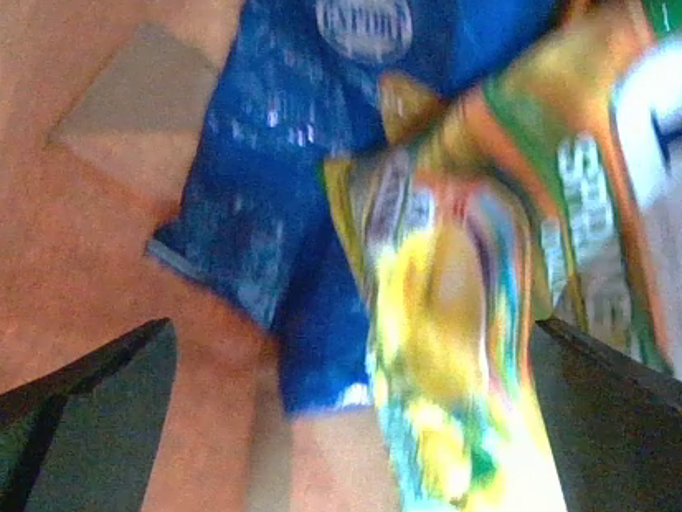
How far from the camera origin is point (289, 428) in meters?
0.28

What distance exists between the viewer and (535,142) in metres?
0.16

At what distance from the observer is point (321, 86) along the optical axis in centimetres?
21.5

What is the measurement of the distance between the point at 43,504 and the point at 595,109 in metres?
0.14

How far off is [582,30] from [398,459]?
5.31 inches

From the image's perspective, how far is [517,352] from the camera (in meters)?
0.17

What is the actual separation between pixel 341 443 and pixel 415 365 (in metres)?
0.08

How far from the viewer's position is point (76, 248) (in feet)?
0.79

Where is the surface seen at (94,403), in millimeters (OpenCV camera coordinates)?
(-40, 24, 106)

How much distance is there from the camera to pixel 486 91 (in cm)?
17.3

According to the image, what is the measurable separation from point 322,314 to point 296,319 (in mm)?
17

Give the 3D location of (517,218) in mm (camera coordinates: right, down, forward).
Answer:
(46, -10, 166)

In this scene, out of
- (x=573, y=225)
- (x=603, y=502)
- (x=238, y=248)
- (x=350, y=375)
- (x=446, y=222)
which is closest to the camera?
(x=603, y=502)

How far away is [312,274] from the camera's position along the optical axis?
249 mm

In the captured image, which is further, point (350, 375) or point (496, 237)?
point (350, 375)

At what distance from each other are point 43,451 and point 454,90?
0.480 ft

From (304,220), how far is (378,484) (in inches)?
4.01

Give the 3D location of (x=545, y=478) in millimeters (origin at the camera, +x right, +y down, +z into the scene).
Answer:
(57, 62, 179)

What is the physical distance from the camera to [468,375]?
175mm

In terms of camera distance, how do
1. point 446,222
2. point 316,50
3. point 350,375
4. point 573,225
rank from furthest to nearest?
point 350,375 > point 316,50 > point 446,222 > point 573,225

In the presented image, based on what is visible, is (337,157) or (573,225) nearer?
(573,225)

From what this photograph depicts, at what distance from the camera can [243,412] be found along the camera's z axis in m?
0.28

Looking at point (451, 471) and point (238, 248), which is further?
point (238, 248)
